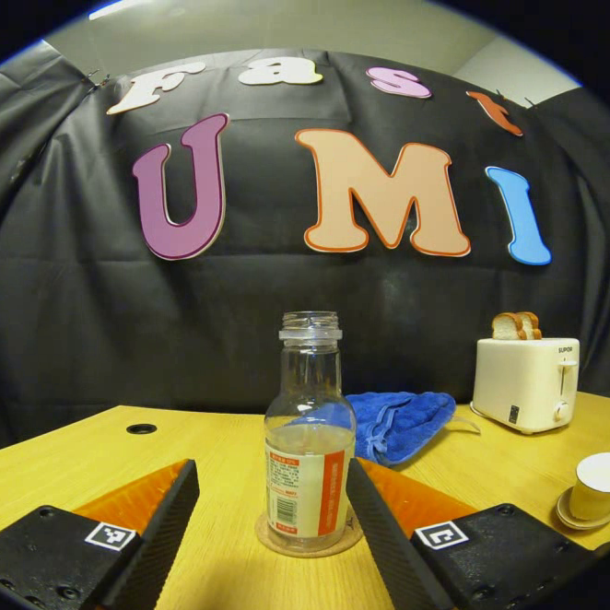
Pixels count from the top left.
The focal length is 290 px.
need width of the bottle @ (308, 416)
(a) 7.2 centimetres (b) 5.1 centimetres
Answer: b
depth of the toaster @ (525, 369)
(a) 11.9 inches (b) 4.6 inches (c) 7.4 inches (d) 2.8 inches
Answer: a
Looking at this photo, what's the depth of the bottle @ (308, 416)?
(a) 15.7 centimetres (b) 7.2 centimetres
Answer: a
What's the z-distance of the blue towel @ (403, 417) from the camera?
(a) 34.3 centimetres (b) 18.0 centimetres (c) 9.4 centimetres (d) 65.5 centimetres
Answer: a
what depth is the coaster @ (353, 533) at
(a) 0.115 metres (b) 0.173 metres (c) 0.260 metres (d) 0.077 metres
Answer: b
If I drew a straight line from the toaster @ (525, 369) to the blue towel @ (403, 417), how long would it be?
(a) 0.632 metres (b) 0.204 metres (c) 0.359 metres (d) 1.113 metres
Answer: b
